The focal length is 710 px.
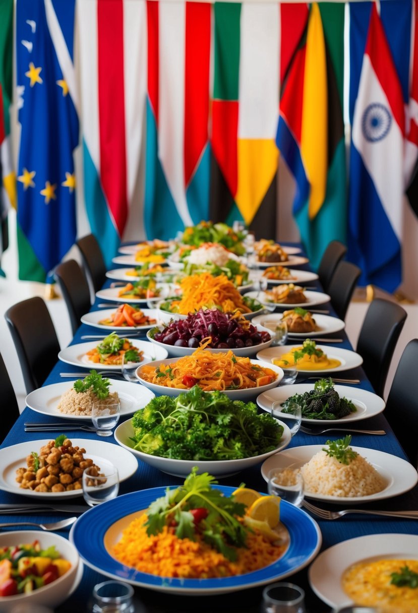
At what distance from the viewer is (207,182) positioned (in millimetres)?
6086

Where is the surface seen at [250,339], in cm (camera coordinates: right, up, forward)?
(14, -11, 231)

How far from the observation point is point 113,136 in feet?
19.8

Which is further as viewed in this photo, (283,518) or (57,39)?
(57,39)

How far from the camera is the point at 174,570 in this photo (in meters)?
1.08

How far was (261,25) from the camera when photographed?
5.79 meters

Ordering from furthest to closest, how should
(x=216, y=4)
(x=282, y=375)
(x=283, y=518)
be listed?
(x=216, y=4) > (x=282, y=375) > (x=283, y=518)

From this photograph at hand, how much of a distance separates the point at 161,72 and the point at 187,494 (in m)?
5.29

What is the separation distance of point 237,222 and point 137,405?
10.1 ft

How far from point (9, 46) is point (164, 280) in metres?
3.63

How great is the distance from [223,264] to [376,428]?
1.73 metres

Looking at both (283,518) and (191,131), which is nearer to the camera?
(283,518)

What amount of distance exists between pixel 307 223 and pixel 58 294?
7.57 ft

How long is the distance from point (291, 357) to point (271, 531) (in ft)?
3.77

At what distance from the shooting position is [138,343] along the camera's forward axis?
247cm

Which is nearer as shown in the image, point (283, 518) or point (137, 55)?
point (283, 518)

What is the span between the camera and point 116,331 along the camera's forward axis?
2742 mm

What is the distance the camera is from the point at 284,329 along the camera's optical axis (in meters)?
2.39

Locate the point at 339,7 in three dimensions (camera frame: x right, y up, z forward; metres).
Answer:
(1.05, 2.40, 5.71)

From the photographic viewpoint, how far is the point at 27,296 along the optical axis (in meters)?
6.43

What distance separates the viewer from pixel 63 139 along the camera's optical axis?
19.5ft

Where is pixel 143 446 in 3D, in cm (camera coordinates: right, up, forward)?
(-14, -30, 153)

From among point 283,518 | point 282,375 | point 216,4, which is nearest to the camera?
point 283,518
